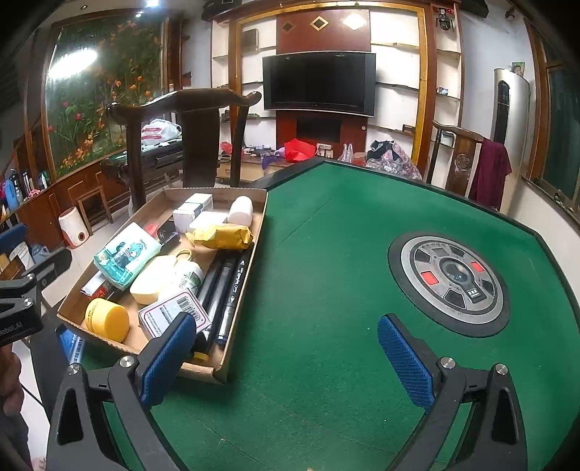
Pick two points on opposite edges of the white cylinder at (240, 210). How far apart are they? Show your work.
Real size ≈ 3.4 cm
Edges: (230, 208), (253, 213)
Size in the image = sqrt((253 - 230)^2 + (213 - 208)^2) = 24 px
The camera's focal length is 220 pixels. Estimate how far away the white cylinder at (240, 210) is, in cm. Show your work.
Depth = focal length * real size / size in the image = 220 * 3.4 / 24 = 31.2 cm
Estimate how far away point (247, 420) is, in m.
0.129
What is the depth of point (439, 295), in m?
0.224
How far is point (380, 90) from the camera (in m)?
1.601
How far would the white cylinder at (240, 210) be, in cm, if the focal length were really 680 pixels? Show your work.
Depth = focal length * real size / size in the image = 680 * 3.4 / 24 = 96.3 cm
